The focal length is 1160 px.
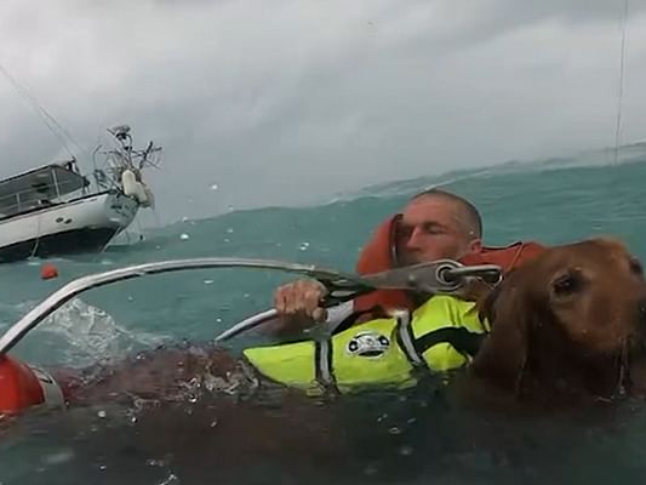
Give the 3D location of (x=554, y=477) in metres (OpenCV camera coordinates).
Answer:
(0.24, 0.25, 1.21)

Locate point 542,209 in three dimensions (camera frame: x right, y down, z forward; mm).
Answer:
(244, -37, 1287)

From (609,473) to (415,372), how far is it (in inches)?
9.0

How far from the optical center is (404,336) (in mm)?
1265

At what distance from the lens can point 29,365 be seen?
128 centimetres

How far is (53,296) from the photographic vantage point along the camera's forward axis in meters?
1.30

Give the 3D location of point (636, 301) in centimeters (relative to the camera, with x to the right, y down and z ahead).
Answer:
(34, 6, 124)

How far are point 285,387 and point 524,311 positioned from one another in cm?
27

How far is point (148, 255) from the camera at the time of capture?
1309 millimetres

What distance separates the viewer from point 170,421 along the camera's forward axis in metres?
1.26

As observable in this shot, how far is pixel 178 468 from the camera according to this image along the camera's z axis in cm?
123

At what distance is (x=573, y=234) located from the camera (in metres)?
1.28

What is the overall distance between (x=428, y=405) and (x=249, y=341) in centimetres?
21

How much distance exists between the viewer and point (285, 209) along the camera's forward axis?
4.27ft

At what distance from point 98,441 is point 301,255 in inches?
11.7

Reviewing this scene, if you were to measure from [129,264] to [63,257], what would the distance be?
7 centimetres

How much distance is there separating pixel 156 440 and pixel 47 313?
190 millimetres

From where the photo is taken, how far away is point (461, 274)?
128 centimetres
